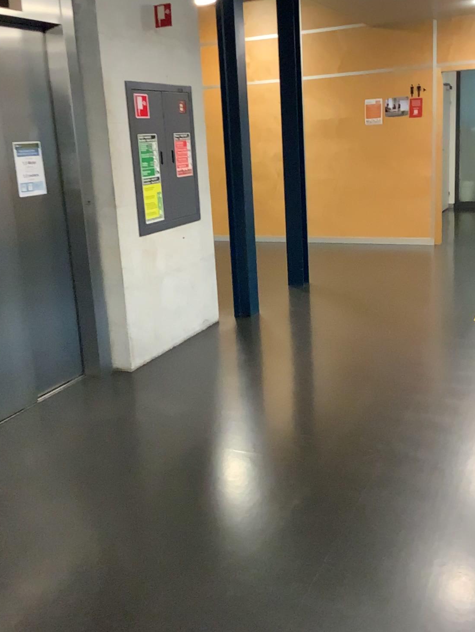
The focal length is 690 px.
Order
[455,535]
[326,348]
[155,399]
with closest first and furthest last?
1. [455,535]
2. [155,399]
3. [326,348]

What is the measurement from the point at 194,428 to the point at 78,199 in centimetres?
161

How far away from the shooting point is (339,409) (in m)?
3.60

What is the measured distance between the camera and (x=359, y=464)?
3014mm

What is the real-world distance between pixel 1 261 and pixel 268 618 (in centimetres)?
236

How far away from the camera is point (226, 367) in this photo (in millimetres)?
4390

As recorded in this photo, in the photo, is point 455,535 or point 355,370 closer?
point 455,535

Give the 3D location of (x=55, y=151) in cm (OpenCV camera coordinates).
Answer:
(-107, -97, 400)

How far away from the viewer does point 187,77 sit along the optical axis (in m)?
4.85

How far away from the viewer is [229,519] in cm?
266

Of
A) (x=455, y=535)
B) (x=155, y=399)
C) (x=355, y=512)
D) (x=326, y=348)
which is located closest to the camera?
(x=455, y=535)

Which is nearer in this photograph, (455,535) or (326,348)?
(455,535)

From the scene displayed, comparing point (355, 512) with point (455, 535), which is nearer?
point (455, 535)

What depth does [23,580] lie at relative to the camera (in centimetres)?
239

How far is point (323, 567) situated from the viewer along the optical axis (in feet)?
7.68

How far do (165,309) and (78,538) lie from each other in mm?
2352

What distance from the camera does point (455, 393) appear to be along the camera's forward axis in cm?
371

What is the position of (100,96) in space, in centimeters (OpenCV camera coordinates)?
(-81, -130, 400)

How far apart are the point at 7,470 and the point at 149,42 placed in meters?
2.80

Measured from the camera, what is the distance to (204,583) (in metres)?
2.31

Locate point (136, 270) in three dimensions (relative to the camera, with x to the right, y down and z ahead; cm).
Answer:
(-65, -29, 444)

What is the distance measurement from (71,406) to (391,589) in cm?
220

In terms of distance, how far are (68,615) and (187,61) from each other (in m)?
3.82
